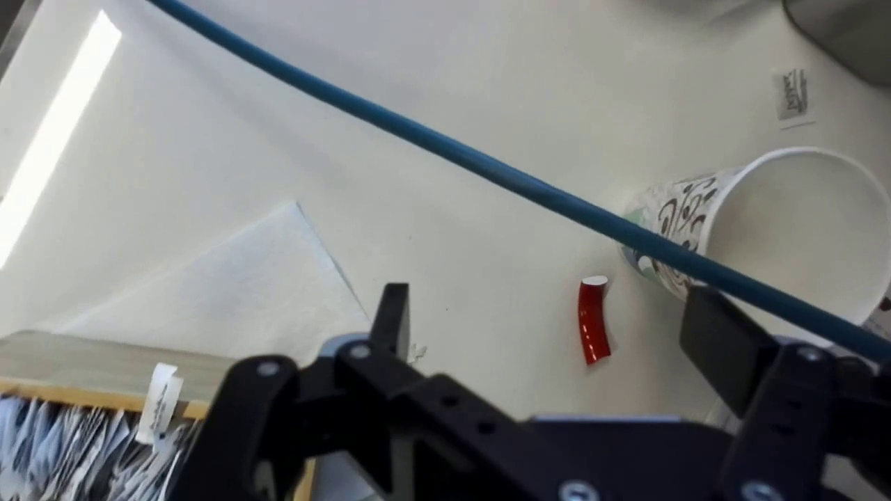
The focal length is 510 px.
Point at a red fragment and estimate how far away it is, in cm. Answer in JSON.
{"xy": [593, 322], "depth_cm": 32.1}
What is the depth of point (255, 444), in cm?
8.6
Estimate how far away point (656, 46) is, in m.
0.310
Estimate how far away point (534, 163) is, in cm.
31.0
